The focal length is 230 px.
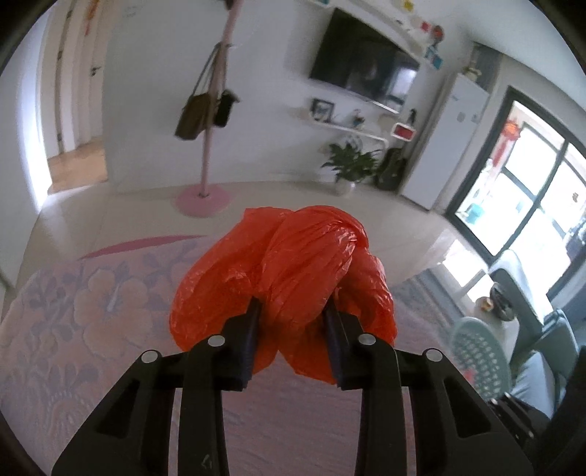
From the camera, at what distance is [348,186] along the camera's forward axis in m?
1.89

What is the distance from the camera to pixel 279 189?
5.730 feet

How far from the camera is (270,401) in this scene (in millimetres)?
138

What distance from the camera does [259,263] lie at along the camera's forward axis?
0.12m

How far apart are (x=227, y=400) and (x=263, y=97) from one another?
157.5 centimetres

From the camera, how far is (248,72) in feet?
3.57

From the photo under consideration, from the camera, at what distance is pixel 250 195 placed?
5.195 feet

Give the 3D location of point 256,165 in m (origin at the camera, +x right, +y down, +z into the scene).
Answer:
(-0.279, -0.596, 1.647)

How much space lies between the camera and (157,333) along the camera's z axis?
0.15 meters

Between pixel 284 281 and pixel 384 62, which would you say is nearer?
pixel 284 281

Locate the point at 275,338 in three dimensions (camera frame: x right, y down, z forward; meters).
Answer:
(-0.008, 0.045, 0.099)

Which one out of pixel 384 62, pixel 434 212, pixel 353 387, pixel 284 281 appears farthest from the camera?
pixel 434 212

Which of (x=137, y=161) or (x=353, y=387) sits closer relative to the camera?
(x=353, y=387)

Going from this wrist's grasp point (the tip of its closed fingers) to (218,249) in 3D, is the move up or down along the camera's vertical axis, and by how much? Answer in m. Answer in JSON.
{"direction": "up", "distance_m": 0.031}

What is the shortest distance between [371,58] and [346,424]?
1992 millimetres

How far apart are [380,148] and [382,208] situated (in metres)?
0.63

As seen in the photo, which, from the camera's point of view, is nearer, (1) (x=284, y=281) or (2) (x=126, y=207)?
(1) (x=284, y=281)

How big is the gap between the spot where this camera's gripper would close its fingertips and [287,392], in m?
0.08

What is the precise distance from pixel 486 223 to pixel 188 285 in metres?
3.93

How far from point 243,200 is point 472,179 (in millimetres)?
2820

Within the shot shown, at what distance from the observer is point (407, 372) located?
0.203 ft

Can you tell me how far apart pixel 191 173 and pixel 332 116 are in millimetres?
1172

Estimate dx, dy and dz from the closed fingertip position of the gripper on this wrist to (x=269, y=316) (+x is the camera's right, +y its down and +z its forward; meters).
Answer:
(-0.011, -0.001, -0.031)

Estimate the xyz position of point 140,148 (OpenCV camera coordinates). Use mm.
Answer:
(-984, -610, 1109)

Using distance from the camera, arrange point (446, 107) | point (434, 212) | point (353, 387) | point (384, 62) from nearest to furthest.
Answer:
point (353, 387)
point (384, 62)
point (446, 107)
point (434, 212)

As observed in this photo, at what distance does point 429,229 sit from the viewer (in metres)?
2.10

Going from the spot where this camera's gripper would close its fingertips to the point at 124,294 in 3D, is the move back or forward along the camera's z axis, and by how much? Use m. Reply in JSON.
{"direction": "forward", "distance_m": 0.026}
